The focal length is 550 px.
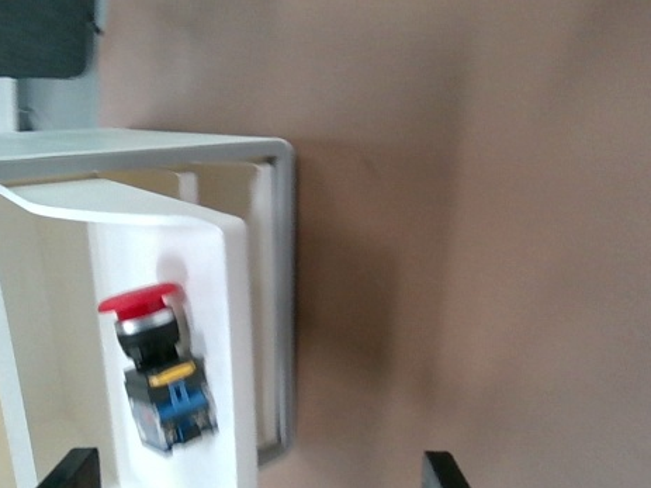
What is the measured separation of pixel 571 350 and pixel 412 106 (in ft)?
0.535

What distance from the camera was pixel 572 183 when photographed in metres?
0.265

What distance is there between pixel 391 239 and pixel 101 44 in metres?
0.537

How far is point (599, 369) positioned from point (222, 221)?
0.632ft

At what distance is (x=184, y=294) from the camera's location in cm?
25.5

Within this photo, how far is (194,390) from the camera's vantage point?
0.248 meters

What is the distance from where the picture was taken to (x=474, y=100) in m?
0.300

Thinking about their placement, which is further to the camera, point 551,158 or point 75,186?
point 75,186

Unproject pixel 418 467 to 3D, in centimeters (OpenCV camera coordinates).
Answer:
(6.3, 15.3, 36.7)

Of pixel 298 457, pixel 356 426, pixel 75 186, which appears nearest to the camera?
pixel 75 186

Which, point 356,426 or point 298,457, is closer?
point 356,426

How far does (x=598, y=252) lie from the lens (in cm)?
26.0

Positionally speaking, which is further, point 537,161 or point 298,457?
point 298,457

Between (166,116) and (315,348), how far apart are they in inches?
12.30

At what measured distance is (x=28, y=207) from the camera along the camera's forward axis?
25.4 cm

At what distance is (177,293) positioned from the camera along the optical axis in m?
0.260

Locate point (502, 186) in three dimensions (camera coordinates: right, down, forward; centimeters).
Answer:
(9.2, -3.0, 29.3)

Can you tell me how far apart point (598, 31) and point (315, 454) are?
0.369 m

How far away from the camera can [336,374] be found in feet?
1.384

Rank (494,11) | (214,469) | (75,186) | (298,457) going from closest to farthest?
(214,469), (494,11), (75,186), (298,457)

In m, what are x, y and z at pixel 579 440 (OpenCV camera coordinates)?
(0.129, 0.100, 0.277)

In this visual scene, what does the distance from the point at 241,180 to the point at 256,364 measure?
16.2 cm

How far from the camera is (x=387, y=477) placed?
1.288 feet
